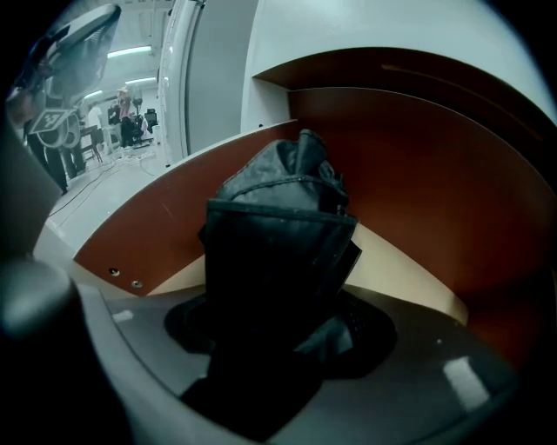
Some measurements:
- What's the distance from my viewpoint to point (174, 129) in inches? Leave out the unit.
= 11.7
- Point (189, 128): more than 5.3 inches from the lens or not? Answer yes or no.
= yes
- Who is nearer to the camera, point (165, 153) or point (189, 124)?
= point (189, 124)
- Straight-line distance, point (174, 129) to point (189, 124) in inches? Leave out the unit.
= 2.0
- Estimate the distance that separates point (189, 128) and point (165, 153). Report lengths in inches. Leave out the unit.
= 22.8
